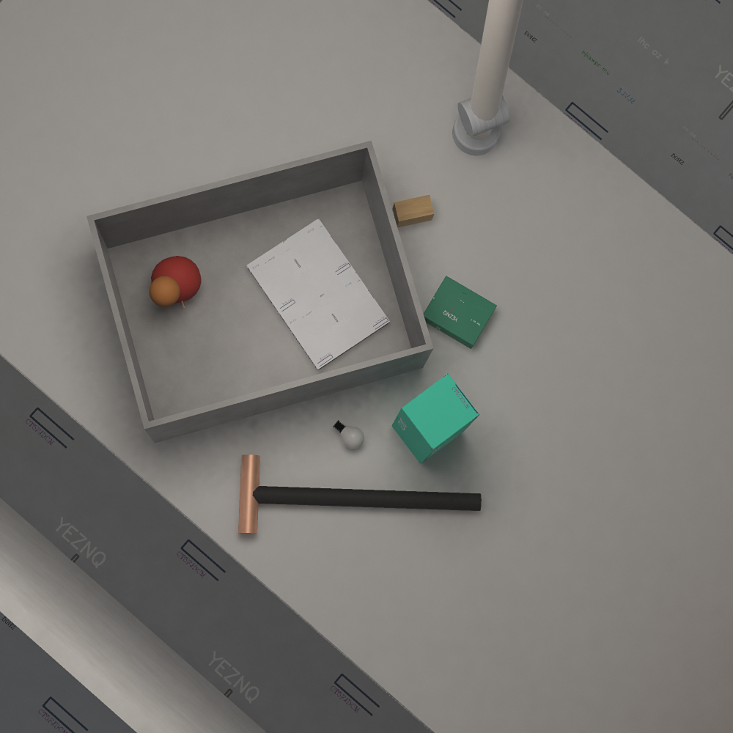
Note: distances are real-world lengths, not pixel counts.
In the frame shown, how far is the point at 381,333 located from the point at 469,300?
136mm

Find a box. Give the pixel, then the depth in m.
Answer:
(459, 312), 2.293 m

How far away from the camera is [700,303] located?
2343mm

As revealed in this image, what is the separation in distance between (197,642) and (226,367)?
3.123ft

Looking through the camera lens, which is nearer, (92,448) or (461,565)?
(461,565)

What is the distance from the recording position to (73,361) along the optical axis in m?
2.283

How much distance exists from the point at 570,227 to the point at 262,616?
1.125 meters

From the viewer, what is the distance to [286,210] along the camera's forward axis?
2330 millimetres

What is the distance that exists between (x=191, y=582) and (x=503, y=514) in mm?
991

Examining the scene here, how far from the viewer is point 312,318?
229.5 centimetres

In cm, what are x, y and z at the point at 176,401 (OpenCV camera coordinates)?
(-27.2, 5.0, 227.8)

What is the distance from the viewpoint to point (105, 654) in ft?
6.749

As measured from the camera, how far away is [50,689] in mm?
3042

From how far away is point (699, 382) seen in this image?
232.4 cm

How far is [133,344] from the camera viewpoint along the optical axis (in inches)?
89.35

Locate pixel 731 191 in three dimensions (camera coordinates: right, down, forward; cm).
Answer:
(74.9, -35.9, 326.6)

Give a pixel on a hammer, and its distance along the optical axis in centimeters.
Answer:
[336,497], 224.6 centimeters

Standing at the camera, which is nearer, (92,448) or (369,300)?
(369,300)
